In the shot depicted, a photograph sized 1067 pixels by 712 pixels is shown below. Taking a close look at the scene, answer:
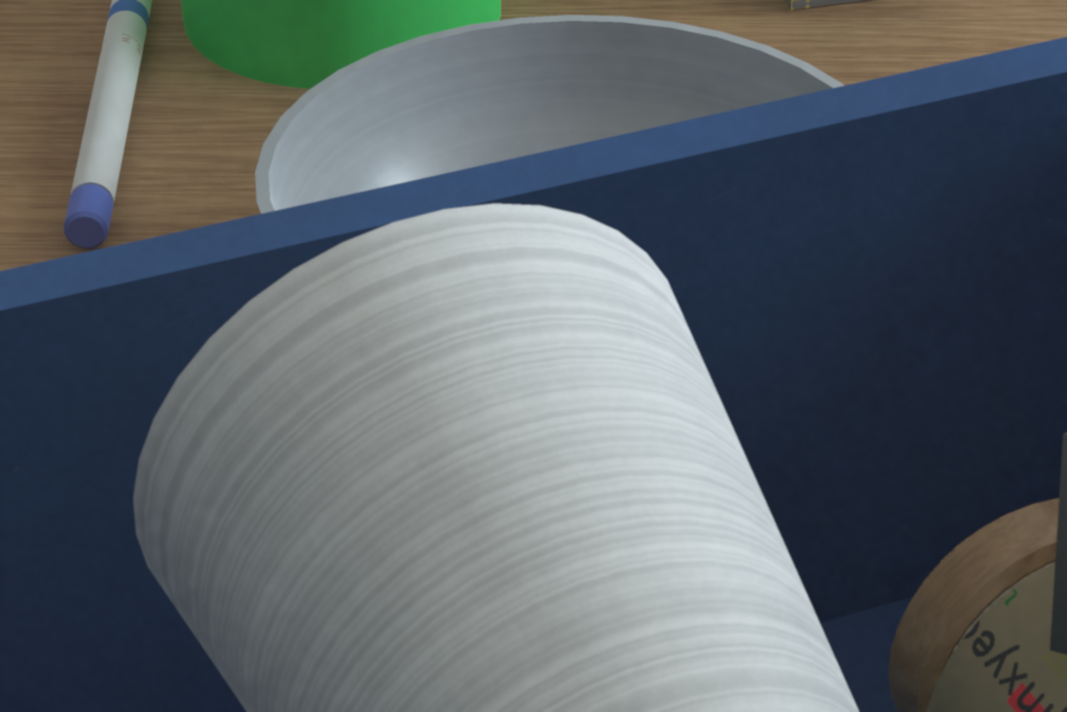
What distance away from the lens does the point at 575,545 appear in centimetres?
40.3

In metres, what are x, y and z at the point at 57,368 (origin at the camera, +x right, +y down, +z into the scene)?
(-0.080, 0.002, 0.508)

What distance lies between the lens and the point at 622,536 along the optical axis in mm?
405

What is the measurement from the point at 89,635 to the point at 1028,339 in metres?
0.192

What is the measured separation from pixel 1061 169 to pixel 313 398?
203 millimetres

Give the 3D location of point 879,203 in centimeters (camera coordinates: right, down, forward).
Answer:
(6.4, -2.8, 56.0)

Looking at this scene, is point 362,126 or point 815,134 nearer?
point 815,134

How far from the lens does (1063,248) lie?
58.4 cm

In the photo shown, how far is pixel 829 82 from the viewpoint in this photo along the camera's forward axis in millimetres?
703

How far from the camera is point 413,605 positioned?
1.326 ft

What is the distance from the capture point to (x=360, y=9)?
2.587 feet

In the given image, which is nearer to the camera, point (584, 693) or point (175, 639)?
point (584, 693)

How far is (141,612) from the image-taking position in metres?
0.542

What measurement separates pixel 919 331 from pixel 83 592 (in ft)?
0.548

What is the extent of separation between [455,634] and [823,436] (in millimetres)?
198

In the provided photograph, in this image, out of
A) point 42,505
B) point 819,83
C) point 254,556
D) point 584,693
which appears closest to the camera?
point 584,693

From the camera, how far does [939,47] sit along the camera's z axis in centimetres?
81.7

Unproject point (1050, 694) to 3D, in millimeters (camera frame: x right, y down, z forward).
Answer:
(87, 57, 512)

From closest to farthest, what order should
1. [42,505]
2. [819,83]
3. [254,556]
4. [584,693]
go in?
[584,693] → [254,556] → [42,505] → [819,83]

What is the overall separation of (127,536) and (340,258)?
0.117m

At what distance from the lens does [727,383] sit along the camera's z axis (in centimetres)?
56.8

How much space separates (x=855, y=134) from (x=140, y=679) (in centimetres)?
16.3

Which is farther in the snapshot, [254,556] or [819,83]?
[819,83]
